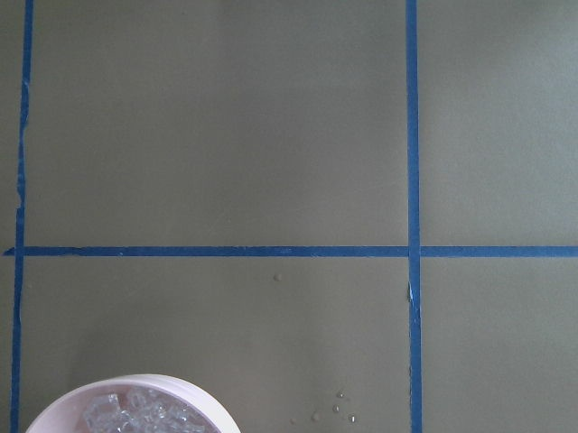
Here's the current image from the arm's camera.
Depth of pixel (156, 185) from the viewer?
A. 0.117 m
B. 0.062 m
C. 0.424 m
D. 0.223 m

C

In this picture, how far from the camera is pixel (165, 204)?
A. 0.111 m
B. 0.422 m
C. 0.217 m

B

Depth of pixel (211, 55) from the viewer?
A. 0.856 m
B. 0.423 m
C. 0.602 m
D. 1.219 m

B

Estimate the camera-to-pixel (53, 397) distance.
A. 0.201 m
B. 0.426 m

B

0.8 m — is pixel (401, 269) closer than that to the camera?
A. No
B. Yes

B

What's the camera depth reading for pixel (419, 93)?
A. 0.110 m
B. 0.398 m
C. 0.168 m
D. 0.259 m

B

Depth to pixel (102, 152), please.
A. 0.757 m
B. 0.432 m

B

